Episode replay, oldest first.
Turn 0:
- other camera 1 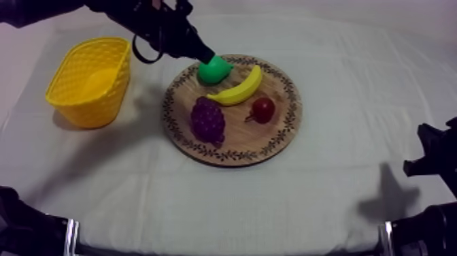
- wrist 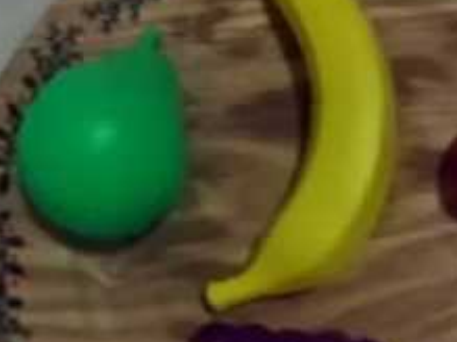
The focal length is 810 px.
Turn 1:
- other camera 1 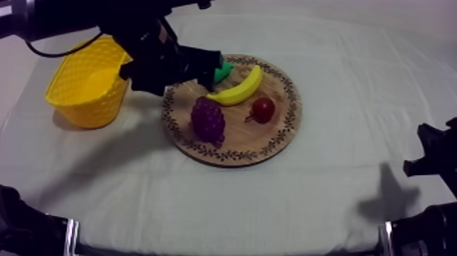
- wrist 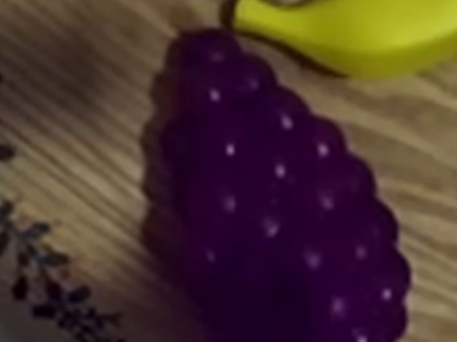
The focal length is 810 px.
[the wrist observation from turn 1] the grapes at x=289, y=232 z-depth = 23.5 centimetres
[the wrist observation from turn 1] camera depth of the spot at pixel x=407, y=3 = 25.8 centimetres
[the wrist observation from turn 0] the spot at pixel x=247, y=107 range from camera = 35.5 centimetres
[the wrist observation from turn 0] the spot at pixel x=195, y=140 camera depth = 35.2 centimetres
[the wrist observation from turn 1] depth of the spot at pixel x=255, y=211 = 23.6 centimetres
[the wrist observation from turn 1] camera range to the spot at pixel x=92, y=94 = 27.3 centimetres
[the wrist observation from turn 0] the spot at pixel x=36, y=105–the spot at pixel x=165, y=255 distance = 8.6 centimetres
